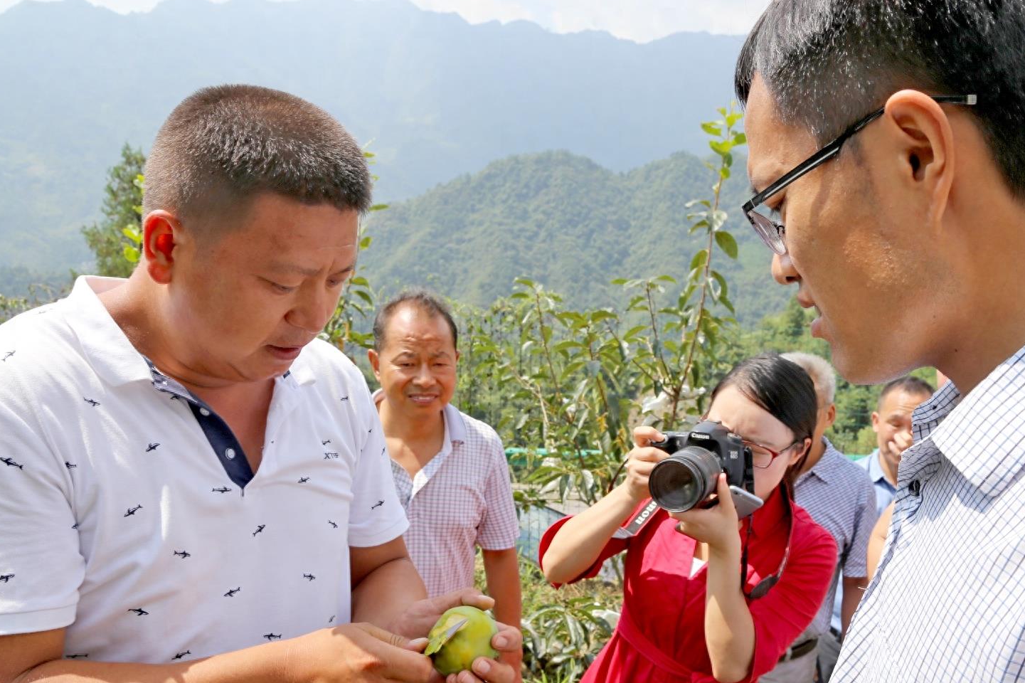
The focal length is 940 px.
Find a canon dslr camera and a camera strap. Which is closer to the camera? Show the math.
Canon dslr camera: at (703, 469), depth ≈ 126.7 cm
Camera strap: at (744, 550), depth ≈ 144.7 cm
Comparison: 126.7 < 144.7
Closer: canon dslr camera
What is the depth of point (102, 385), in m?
0.920
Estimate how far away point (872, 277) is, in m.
0.766
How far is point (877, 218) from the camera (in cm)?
75.1
